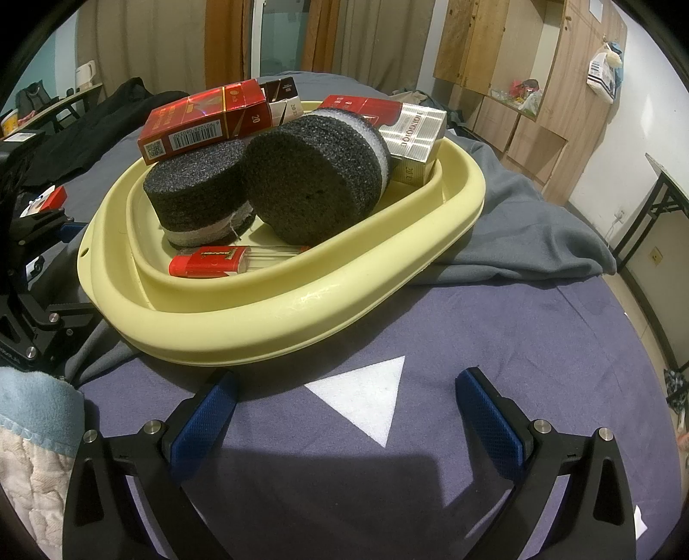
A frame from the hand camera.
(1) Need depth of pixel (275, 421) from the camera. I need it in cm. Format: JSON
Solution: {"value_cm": 11.7}
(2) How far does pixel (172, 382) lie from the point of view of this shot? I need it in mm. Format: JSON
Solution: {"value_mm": 118}
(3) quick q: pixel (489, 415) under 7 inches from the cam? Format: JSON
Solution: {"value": true}
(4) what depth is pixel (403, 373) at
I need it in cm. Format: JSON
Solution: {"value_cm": 14.0}
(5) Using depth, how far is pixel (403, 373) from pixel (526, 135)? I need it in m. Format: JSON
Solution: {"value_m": 1.826}
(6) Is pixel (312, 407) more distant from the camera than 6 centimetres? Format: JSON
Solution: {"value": true}
